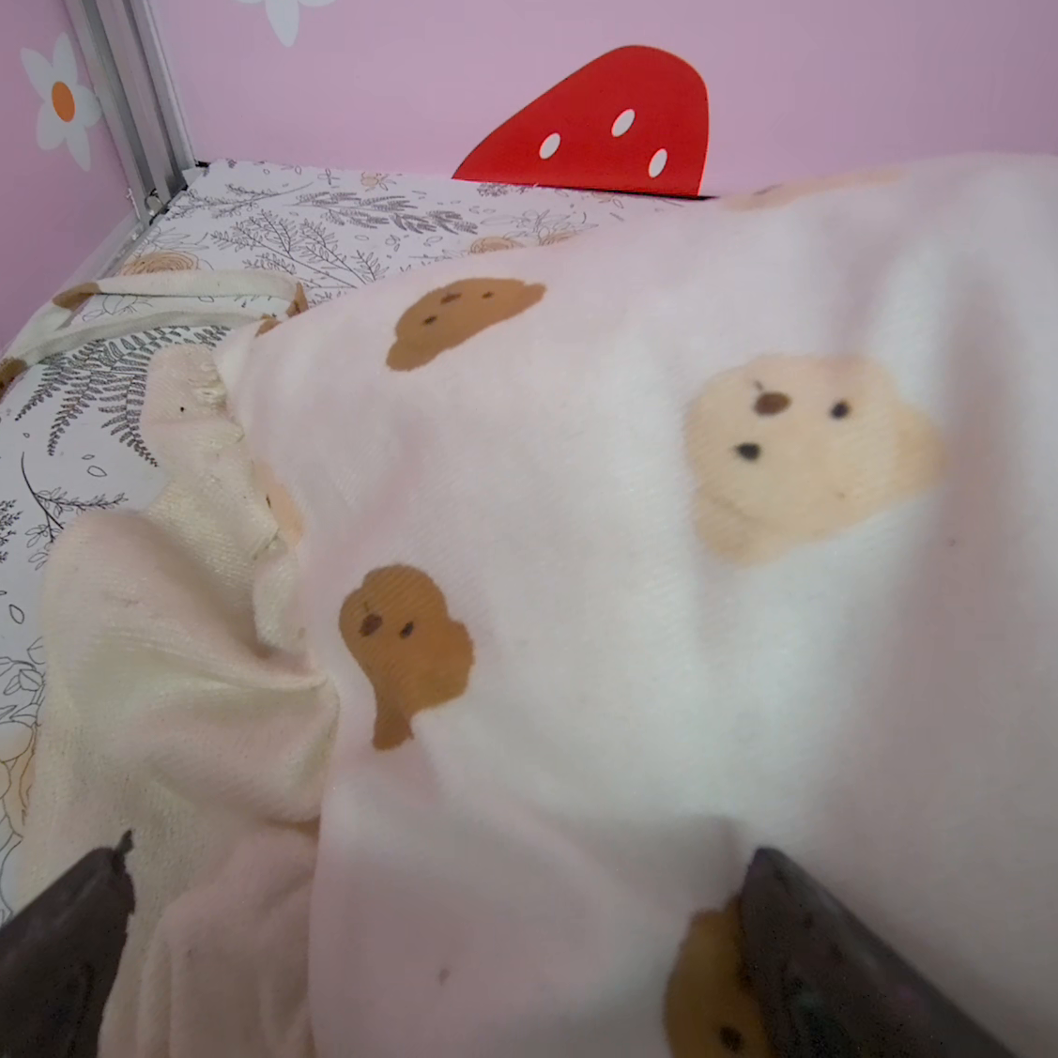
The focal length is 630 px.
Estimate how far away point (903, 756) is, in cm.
8.4
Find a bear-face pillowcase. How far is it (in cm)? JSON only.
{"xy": [733, 565], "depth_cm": 9.7}
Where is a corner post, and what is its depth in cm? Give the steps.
Position in the image: (115, 57)
Edges: (90, 72), (162, 47)
Apparent size = √((162 − 90)² + (72 − 47)²) = 76 px
Real size ≈ 4.3 cm
Distance from the camera = focal length × real size / apparent size = 630 × 4.3 / 76 = 35.6 cm
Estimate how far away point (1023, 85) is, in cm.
31.0
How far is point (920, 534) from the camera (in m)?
0.090
